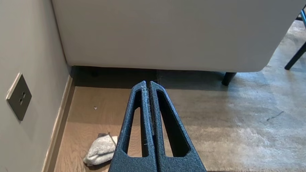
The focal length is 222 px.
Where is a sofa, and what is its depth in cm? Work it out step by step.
Pixel: (166, 19)
Opposite edges: (57, 24), (291, 24)
Size in the image = 291 - 57 = 234 px
Actual size ≈ 82.6 cm
Distance = focal length · actual size / size in the image = 222 · 82.6 / 234 = 78.4 cm
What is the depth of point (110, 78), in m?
1.100
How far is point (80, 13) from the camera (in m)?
0.751
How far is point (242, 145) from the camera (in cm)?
87.4
